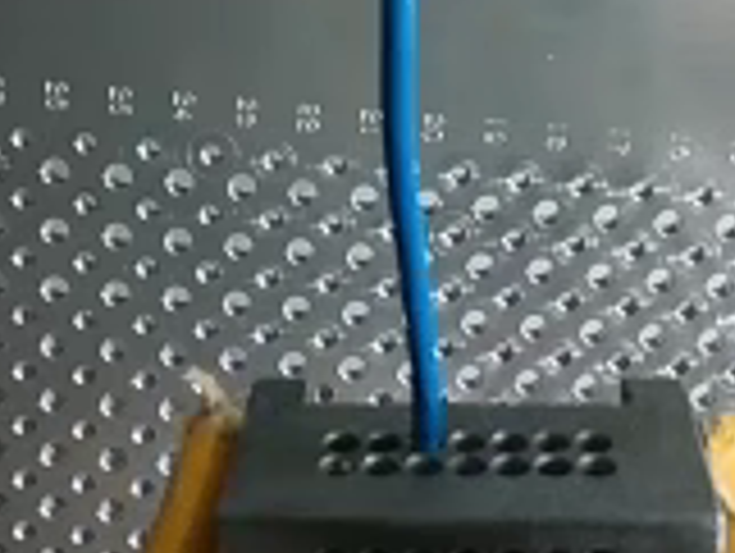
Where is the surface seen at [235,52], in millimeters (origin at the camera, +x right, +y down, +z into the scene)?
(-42, -70, 435)

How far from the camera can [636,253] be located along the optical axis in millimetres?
452

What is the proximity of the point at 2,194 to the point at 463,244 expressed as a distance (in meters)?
0.150

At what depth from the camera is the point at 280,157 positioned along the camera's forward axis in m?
0.447

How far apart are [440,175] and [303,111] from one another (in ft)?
0.159

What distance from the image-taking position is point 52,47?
0.438 m

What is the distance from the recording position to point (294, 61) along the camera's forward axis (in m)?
0.435

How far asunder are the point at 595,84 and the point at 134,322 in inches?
6.75

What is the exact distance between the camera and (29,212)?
1.490 feet

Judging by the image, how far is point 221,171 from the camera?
17.60 inches

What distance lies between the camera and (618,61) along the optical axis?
0.430 metres

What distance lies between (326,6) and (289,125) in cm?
4.0

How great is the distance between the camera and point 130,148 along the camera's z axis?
44.6 cm

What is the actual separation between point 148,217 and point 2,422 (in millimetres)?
90

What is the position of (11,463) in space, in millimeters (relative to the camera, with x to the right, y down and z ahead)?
(-122, 65, 483)

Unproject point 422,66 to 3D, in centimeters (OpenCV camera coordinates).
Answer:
(1.7, -6.6, 43.3)

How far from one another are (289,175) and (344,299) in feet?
0.149

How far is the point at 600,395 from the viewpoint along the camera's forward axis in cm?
46.5
